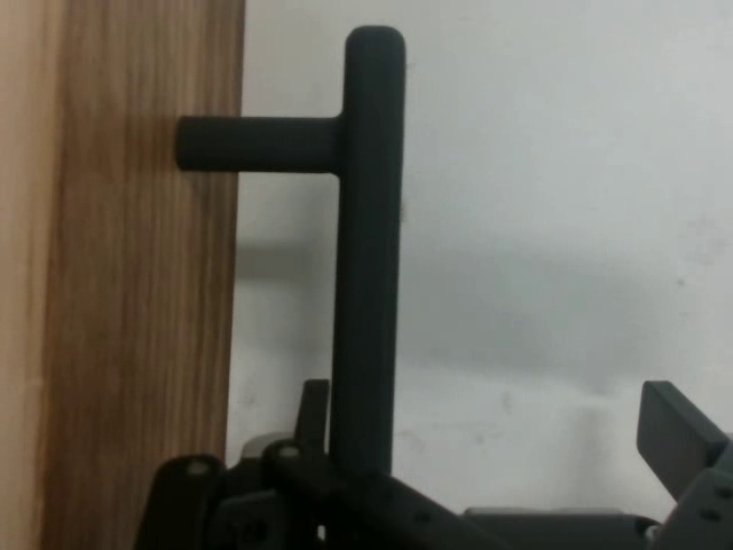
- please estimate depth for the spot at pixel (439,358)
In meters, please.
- Around 0.236 meters.
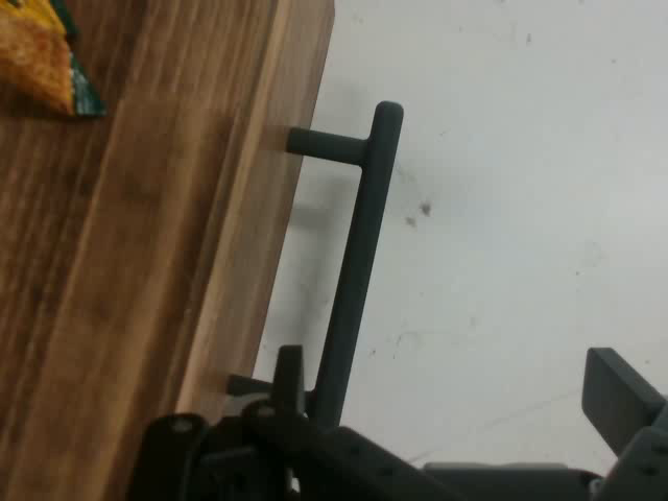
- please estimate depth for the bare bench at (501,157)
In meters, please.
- Around 0.384 meters.
